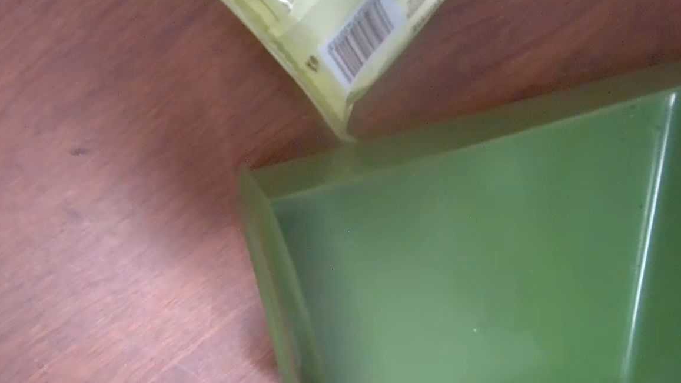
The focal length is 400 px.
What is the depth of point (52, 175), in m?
0.121
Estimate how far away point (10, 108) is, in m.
0.112
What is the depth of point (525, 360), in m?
0.195
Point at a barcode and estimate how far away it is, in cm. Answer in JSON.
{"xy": [378, 16], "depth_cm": 11.5}
